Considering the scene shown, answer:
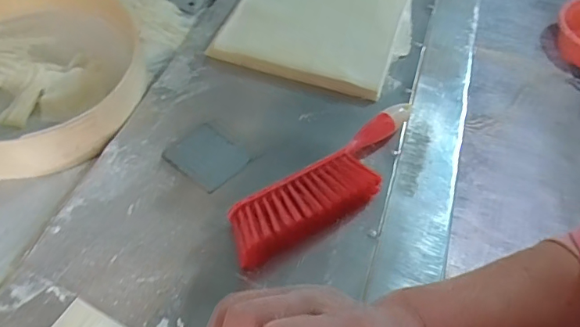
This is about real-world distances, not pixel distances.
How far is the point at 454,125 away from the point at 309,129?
23.4cm

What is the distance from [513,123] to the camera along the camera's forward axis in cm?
210.0

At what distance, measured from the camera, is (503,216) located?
173.7cm

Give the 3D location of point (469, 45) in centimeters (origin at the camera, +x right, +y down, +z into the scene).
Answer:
(32.7, -21.4, 88.2)

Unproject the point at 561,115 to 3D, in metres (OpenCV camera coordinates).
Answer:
(1.225, -0.217, 2.183)

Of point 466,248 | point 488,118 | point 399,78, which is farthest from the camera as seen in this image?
point 488,118

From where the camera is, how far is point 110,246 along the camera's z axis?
51.9 cm

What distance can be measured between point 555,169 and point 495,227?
0.42 metres

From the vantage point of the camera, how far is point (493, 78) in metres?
2.25

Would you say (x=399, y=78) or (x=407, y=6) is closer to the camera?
(x=399, y=78)

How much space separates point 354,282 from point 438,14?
571mm

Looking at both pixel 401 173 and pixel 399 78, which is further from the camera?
pixel 399 78

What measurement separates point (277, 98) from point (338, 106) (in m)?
0.09

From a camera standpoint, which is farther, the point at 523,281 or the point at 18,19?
the point at 18,19

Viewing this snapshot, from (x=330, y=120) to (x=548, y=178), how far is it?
1.54 meters

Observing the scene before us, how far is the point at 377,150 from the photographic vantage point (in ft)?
2.08

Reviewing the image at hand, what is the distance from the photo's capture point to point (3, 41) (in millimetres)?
672

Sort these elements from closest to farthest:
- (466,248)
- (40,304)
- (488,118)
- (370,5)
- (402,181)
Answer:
(40,304), (402,181), (370,5), (466,248), (488,118)

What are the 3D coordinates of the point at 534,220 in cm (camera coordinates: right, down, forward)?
(89.2, 20.7, 176.7)

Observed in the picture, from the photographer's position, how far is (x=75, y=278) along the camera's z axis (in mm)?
495

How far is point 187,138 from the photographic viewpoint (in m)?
0.62

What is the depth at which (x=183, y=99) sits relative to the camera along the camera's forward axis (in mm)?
658

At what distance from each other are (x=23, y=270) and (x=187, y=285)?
6.62 inches
